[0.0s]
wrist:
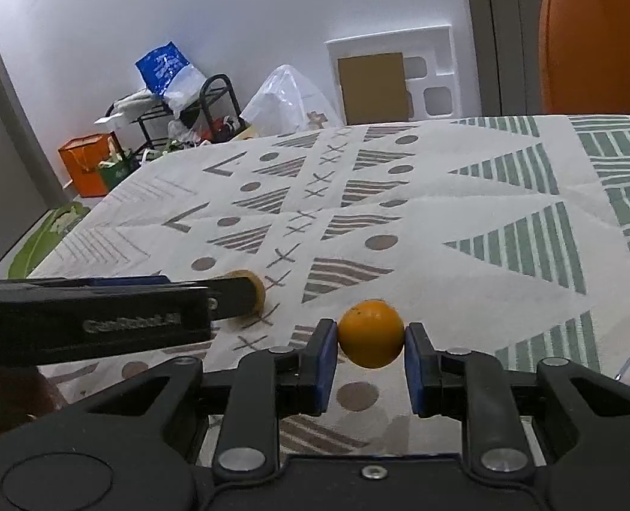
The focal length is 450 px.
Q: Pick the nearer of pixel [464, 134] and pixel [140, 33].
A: Closer: pixel [464, 134]
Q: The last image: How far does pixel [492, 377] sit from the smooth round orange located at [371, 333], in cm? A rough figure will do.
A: 5 centimetres
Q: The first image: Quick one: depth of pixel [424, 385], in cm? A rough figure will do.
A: It's about 9 centimetres away.
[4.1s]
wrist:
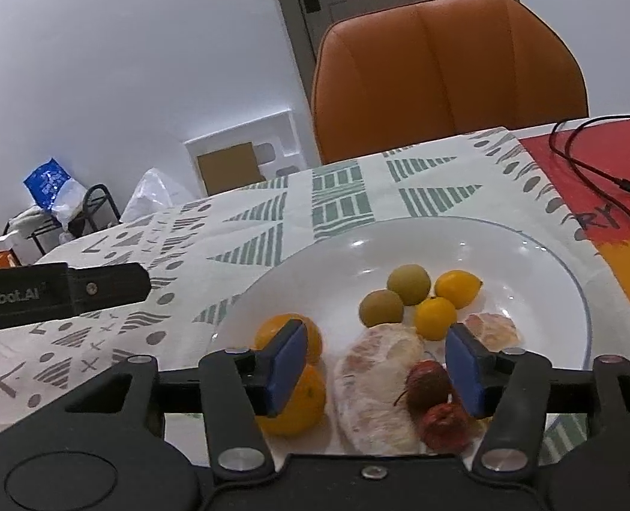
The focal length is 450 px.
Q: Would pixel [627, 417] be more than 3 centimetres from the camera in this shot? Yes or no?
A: Yes
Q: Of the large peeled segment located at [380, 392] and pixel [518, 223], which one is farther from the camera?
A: Looks like pixel [518, 223].
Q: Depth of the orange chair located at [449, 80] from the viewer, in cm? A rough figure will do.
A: Approximately 71 centimetres.
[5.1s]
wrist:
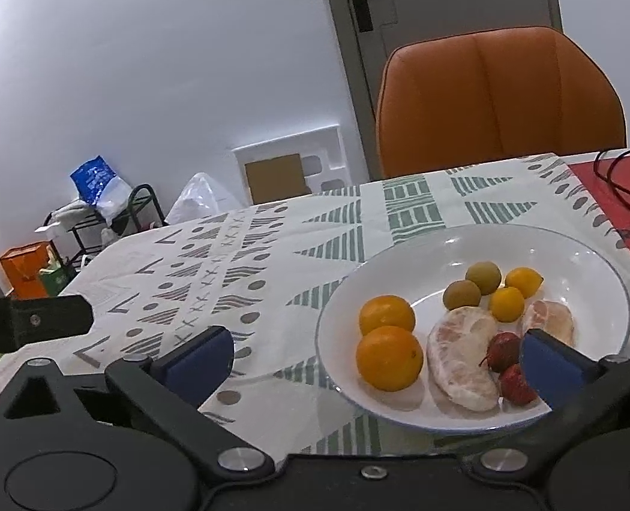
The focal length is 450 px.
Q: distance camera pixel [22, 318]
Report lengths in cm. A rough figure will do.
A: I'd say 16 centimetres.
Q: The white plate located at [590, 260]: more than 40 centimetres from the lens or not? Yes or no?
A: No
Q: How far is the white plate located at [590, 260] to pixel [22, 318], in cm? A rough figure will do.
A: Roughly 33 centimetres.
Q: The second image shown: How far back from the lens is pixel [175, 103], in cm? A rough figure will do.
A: Roughly 167 centimetres.
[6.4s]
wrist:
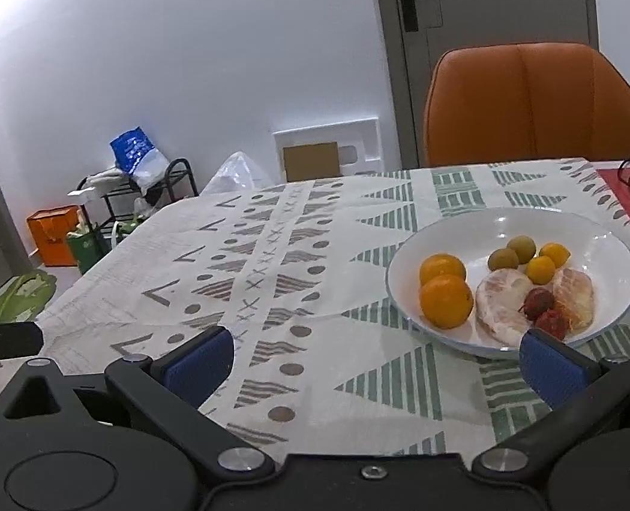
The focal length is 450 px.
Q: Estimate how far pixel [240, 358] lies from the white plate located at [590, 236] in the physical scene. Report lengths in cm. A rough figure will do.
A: Looks like 32 centimetres.
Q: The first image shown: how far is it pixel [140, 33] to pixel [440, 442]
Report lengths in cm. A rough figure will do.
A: My estimate is 206 centimetres.
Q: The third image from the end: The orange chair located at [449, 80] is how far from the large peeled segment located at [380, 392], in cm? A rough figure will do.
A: Somewhere around 65 centimetres.
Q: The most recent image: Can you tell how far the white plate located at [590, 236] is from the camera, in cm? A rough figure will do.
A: Depth: 34 centimetres.
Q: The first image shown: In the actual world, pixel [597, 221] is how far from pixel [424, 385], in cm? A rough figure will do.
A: About 19 centimetres apart.
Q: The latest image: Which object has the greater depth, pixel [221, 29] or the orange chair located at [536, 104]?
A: It's pixel [221, 29].
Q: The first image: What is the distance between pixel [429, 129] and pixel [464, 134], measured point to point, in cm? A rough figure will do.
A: About 3 centimetres apart.
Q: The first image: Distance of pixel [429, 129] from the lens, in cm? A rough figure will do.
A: Maybe 36 centimetres.
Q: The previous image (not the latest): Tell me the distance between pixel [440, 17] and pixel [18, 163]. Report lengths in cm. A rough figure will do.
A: approx 222 centimetres
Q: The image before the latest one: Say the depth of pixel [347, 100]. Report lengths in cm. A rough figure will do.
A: Around 167 centimetres.
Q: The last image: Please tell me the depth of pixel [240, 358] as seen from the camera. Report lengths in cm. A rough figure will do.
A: Its depth is about 36 centimetres.
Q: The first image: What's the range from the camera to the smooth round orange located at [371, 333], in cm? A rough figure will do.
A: Roughly 13 centimetres.
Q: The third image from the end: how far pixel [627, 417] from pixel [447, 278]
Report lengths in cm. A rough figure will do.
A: Around 20 centimetres.
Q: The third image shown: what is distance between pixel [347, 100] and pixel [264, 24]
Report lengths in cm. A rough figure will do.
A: 45 centimetres
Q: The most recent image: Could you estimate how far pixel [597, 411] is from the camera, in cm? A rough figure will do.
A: Around 6 centimetres.
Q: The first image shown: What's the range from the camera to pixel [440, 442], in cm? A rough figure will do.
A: I'd estimate 16 centimetres.
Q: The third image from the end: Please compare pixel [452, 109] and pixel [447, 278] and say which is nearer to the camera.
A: The closer one is pixel [447, 278].
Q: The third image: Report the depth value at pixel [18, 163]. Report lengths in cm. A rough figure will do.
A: The depth is 203 centimetres.
